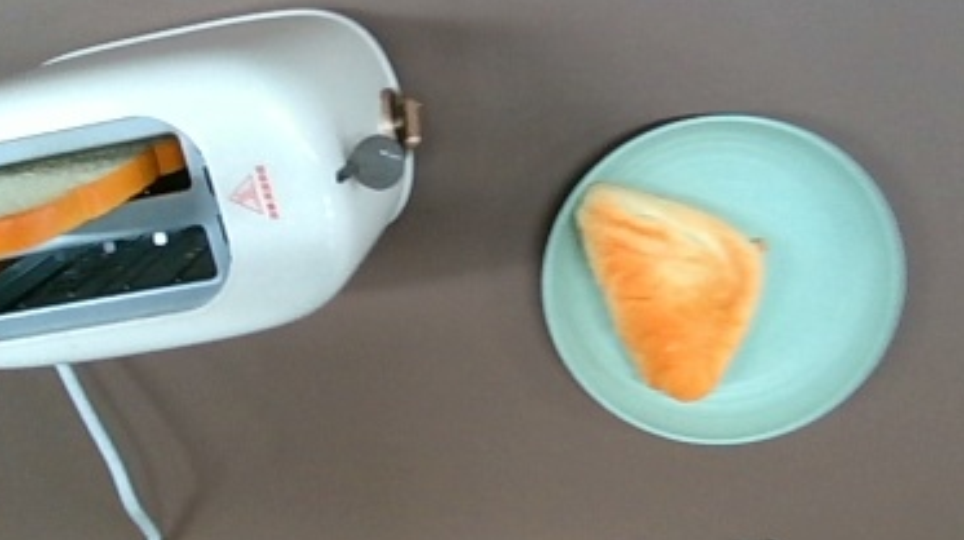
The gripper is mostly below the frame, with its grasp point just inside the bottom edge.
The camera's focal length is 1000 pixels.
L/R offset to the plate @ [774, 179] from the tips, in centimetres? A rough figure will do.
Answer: 16 cm to the right.
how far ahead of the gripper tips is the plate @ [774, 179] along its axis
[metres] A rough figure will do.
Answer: 0.41 m.
